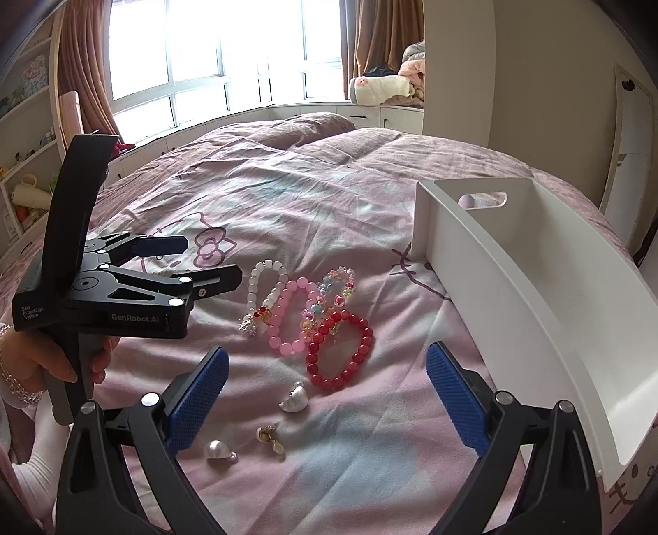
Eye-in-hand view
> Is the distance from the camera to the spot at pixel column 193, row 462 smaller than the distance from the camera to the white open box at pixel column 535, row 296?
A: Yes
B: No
B: No
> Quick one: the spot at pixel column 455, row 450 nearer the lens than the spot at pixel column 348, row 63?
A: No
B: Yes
B: Yes
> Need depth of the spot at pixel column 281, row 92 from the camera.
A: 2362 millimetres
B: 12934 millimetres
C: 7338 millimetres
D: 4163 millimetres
A: 2362 millimetres
